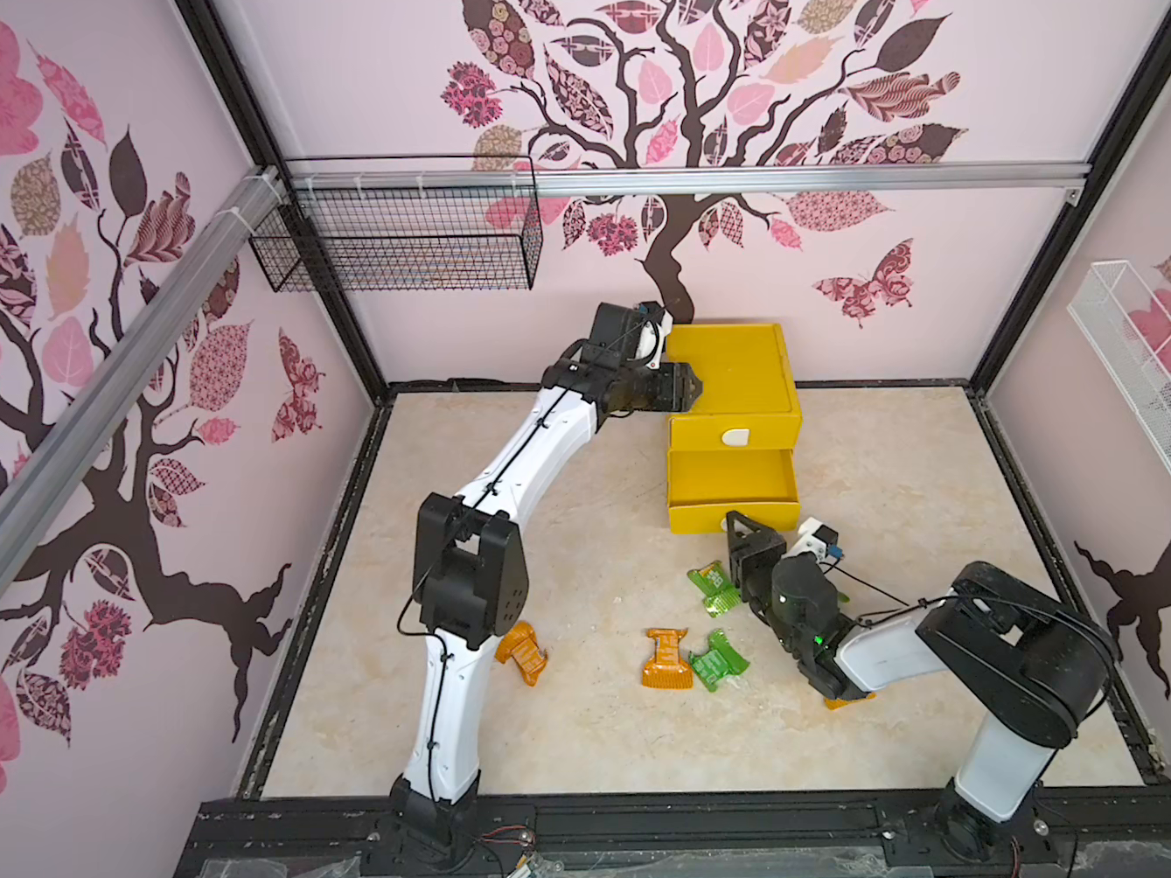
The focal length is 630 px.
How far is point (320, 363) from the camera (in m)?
1.07
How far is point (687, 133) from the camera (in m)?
0.93
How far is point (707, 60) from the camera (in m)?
0.85
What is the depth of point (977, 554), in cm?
100.1
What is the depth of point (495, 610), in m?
0.57
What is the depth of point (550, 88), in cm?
88.1
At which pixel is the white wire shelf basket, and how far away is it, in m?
(1150, 379), 0.858 m
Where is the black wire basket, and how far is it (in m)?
(306, 240), 0.997 m
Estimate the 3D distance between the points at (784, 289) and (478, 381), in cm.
60.9
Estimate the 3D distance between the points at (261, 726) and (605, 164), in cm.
94.9
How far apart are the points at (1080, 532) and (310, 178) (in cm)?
127.6
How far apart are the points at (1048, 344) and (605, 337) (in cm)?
82.9
